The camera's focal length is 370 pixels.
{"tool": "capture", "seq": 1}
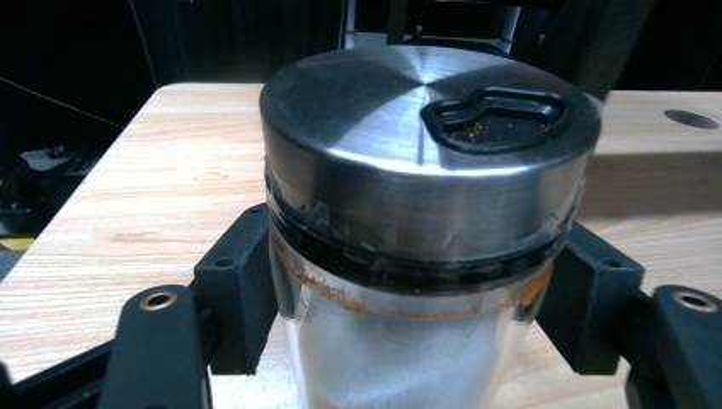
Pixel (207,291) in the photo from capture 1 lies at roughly 7.2 cm from the camera.
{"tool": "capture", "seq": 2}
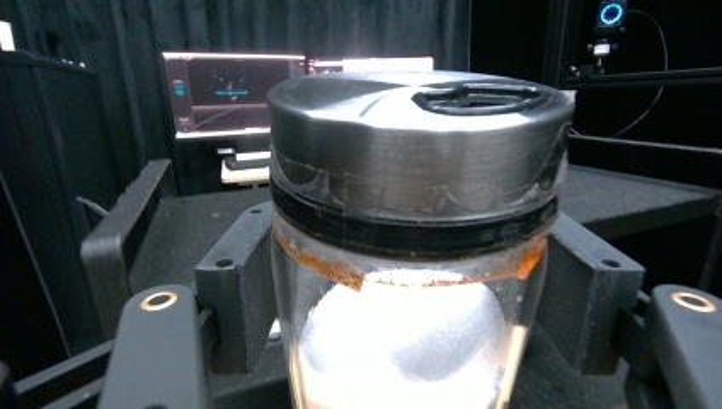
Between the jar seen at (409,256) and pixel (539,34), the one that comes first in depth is the jar seen at (409,256).
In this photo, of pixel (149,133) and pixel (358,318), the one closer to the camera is pixel (358,318).
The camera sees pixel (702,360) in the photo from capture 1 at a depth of 5.3 cm.
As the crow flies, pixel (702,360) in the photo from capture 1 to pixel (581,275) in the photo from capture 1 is 2.4 cm.
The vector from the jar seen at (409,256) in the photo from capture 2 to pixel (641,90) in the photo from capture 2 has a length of 143.0 cm.
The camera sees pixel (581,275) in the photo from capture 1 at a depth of 7.5 cm.
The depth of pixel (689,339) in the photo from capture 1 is 5.7 cm.
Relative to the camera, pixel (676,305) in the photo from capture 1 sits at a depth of 6.4 cm.
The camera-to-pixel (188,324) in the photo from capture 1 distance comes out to 6.2 cm.
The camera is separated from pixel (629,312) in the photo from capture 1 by 7.2 cm.
